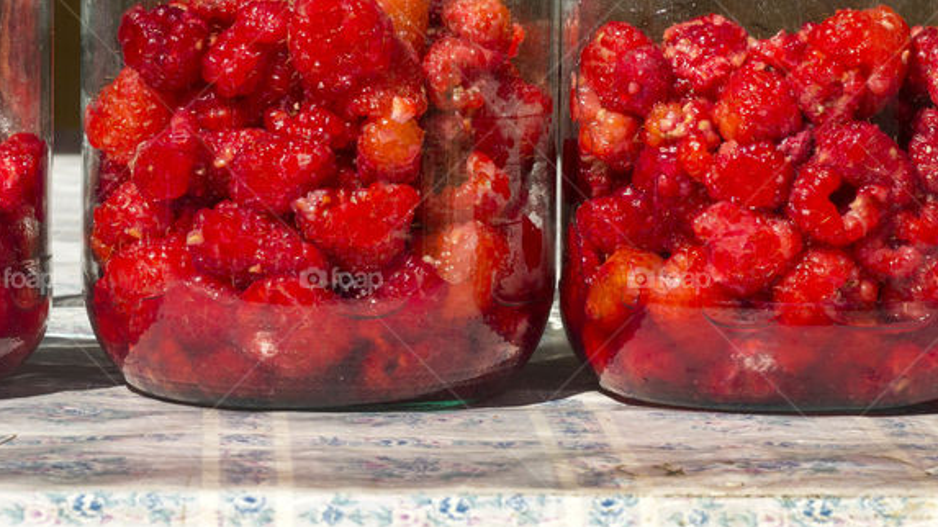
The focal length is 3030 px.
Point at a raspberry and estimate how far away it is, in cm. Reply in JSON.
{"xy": [249, 246], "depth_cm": 64.0}
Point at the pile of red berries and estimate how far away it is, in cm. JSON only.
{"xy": [801, 213], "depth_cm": 64.0}
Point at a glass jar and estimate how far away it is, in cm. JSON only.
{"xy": [318, 97], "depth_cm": 64.0}
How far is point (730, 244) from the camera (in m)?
0.643
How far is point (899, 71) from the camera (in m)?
0.653
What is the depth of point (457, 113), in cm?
65.3
